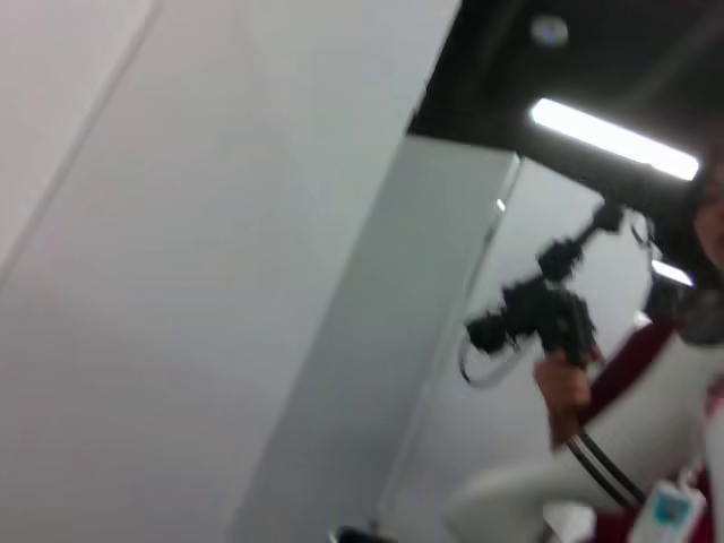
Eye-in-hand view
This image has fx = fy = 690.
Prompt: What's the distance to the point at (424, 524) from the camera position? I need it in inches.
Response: The point at (424, 524) sits about 54.8 in away.

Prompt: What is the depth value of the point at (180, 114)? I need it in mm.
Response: 941 mm or so.

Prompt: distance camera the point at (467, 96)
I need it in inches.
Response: I'd estimate 142.8 in.

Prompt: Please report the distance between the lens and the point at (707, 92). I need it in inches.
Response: Somewhere near 116.6 in.

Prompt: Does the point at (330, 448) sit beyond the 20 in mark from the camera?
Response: yes

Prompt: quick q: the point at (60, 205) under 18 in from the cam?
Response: no

